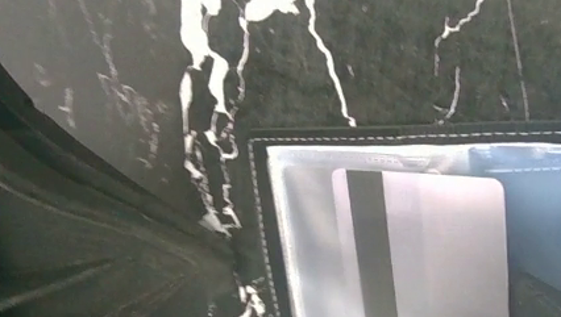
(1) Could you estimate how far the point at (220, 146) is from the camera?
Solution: 0.200 metres.
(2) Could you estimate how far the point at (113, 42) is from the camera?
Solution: 0.220 metres.
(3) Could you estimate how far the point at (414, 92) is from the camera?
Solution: 0.151 metres.
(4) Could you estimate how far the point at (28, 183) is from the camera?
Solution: 0.155 metres.
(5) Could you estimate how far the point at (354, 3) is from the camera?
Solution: 0.156 metres.
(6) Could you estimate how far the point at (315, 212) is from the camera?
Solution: 0.181 metres.
